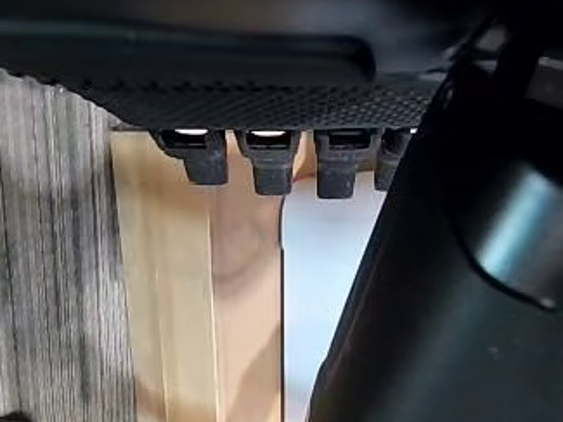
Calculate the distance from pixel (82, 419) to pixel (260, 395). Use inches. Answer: ~9.3 inches.
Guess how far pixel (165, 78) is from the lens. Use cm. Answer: ~6.2 centimeters.
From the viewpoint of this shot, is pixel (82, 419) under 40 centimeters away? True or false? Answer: False.
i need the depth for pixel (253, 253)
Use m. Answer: ~0.550 meters.
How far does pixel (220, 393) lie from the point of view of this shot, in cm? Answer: ~54.4 centimeters.
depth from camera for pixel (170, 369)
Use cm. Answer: ~60.1 centimeters.
